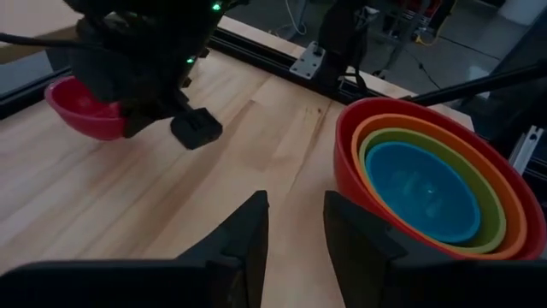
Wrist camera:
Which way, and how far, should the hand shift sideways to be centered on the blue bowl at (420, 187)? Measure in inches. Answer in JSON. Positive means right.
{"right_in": 7.8}
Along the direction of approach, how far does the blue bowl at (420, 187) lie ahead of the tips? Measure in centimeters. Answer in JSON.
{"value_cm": 26.2}
